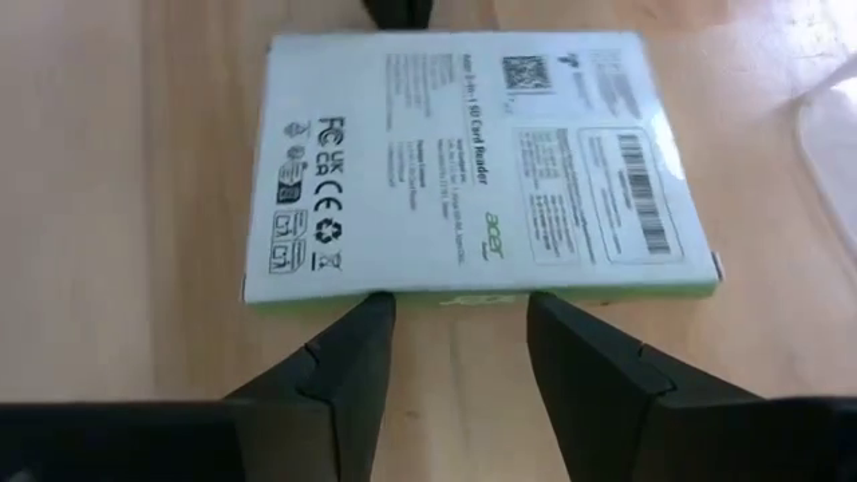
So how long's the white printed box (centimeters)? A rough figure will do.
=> 12 centimetres
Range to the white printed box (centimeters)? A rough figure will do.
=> 12 centimetres
